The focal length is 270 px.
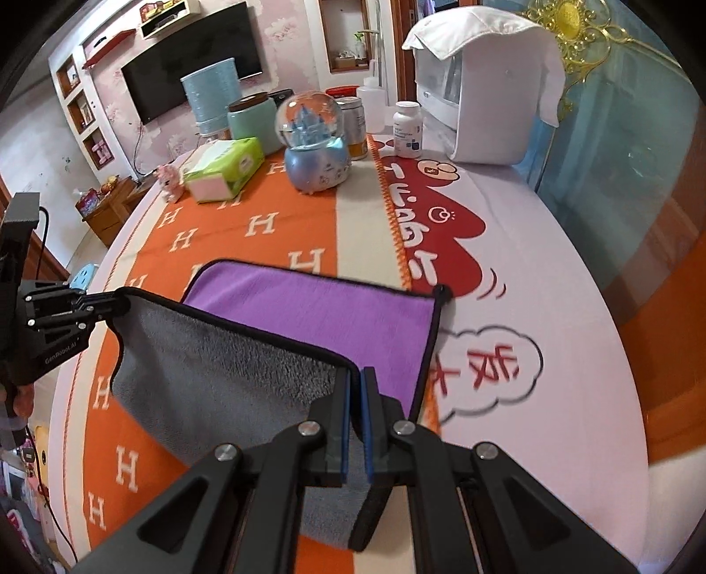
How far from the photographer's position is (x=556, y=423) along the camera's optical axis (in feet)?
0.576

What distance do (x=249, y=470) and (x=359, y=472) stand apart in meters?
0.095

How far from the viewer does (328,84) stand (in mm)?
1362

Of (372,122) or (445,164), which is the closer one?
(445,164)

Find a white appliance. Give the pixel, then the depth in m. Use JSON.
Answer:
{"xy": [477, 88], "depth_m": 0.267}

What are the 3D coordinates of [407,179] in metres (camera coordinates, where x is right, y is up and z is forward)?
(0.084, 0.193, 0.385)

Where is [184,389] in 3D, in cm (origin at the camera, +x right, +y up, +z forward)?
(-13.3, -6.7, 17.3)

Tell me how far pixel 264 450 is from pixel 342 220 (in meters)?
0.308

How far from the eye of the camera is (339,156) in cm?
34.5

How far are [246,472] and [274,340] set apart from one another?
0.100 m

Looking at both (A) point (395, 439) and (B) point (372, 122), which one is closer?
(A) point (395, 439)

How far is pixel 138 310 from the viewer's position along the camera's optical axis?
0.190 m

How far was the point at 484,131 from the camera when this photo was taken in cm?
33.1

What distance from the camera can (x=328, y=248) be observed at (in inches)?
12.39

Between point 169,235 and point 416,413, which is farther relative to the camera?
point 169,235

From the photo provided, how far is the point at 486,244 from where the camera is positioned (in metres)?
0.297

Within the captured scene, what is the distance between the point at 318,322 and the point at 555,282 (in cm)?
27.7

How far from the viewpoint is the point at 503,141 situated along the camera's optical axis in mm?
342
